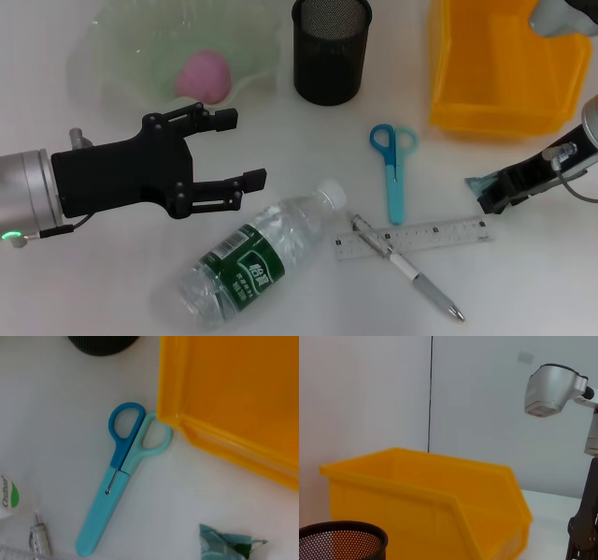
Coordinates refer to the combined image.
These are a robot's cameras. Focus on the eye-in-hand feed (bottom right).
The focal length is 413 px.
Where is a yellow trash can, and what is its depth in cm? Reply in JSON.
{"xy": [429, 521], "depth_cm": 41.9}
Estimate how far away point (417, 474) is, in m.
0.569
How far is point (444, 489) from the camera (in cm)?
55.3
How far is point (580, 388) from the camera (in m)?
0.381
